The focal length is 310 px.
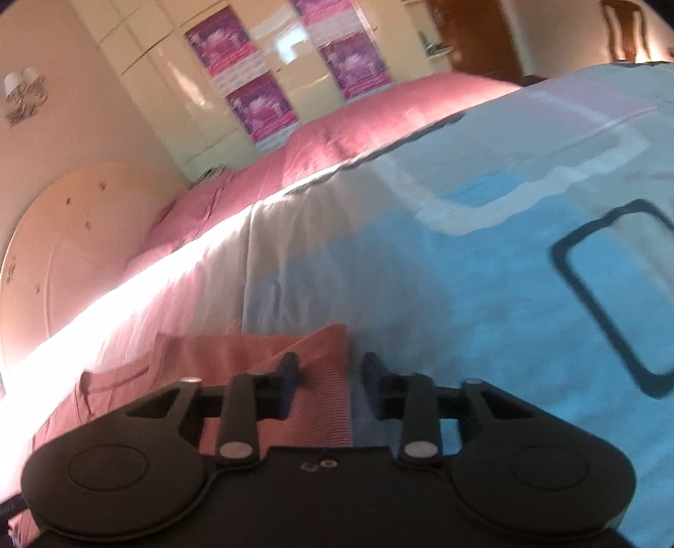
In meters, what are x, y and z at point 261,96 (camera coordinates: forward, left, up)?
(1.932, 0.500, 1.408)

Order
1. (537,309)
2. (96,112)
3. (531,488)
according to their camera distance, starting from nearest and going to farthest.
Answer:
(531,488)
(537,309)
(96,112)

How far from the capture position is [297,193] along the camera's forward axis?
356 millimetres

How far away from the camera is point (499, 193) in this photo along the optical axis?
202 millimetres

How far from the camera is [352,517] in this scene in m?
0.041

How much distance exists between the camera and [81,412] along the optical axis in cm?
26.1

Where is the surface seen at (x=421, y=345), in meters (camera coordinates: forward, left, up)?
(0.157, -0.048, -0.029)

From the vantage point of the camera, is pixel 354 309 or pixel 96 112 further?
pixel 96 112

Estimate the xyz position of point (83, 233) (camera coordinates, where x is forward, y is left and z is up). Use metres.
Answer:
(1.091, 1.132, 0.260)

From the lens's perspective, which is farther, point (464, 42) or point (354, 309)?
point (464, 42)

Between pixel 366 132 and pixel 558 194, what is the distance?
3.316 ft

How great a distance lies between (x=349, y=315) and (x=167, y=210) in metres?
1.918

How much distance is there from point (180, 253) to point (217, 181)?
156.9 cm

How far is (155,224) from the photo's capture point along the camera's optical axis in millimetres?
1607

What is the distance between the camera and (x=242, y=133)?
6.858 feet

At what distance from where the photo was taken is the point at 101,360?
1.046ft

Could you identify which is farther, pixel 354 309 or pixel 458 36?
pixel 458 36

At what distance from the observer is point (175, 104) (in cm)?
184.9

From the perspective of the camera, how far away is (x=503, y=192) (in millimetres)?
200

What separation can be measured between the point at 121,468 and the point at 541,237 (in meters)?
0.218

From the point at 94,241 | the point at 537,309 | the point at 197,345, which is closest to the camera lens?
the point at 537,309

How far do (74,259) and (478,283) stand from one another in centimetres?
146.2

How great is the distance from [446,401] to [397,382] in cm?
1.8
